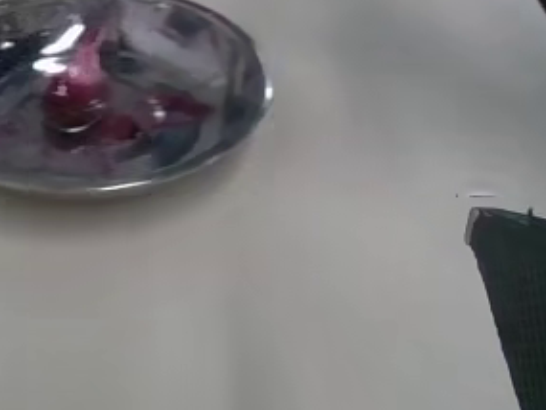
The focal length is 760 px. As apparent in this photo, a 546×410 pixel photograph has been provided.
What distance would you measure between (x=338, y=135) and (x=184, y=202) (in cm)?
7.4

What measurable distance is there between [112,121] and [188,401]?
130mm

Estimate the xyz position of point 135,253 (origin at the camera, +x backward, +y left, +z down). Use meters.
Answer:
(-0.251, 0.046, 0.016)

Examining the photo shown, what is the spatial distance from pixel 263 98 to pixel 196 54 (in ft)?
0.16

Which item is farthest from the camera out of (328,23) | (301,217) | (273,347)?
(328,23)

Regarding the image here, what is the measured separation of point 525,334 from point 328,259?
0.541 ft

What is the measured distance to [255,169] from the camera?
0.29m

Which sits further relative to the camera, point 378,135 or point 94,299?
point 378,135

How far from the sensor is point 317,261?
0.846 feet

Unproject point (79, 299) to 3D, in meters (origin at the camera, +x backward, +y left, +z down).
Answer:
(-0.234, 0.061, 0.030)

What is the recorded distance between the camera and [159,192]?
273 millimetres

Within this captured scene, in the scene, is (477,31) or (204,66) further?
(477,31)

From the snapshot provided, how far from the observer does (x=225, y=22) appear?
315 millimetres

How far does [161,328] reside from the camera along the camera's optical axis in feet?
0.75

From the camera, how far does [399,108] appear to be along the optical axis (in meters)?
0.33

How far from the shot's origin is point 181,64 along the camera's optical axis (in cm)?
32.0

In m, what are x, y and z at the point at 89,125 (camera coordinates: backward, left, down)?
(-0.294, 0.073, -0.032)

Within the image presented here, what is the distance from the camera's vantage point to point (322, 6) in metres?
0.39

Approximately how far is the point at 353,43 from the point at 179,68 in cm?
9.1

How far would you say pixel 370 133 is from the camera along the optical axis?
314mm

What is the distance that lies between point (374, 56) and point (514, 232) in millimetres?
270

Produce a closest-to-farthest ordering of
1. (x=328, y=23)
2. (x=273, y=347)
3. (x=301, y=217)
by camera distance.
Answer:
(x=273, y=347)
(x=301, y=217)
(x=328, y=23)

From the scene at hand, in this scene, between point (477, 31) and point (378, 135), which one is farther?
point (477, 31)
